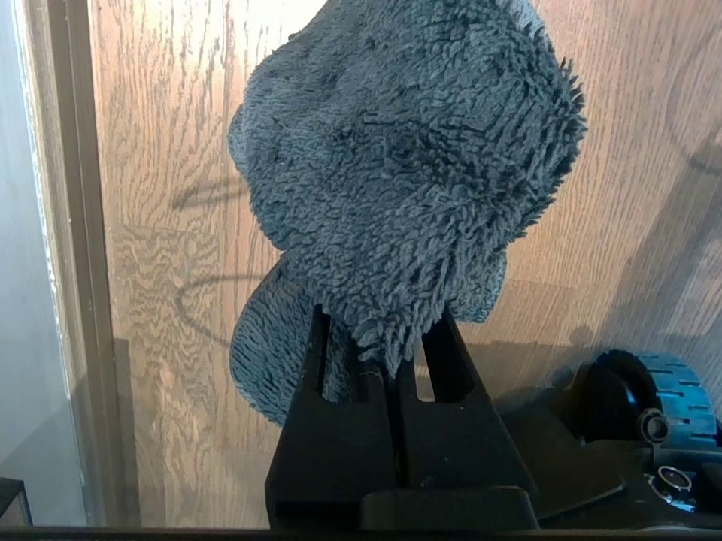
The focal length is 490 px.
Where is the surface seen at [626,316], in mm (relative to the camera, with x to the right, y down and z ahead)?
(301, 53, 570)

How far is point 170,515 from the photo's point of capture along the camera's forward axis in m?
0.71

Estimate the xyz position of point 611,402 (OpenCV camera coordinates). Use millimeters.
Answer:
(260, 138, 520)

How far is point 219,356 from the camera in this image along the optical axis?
57.6cm

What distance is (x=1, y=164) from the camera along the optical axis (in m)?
0.35

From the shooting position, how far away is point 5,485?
0.40 metres

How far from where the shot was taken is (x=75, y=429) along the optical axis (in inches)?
20.66

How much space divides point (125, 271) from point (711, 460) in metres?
0.57

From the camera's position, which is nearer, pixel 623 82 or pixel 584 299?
pixel 623 82

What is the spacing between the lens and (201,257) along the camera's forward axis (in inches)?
20.40

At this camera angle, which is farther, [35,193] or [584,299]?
[584,299]

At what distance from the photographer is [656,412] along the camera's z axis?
45.6 centimetres

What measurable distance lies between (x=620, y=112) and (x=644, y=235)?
0.14 m

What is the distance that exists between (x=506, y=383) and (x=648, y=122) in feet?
1.06

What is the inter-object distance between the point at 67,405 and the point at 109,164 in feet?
0.85

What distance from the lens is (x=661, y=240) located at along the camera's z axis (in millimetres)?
529
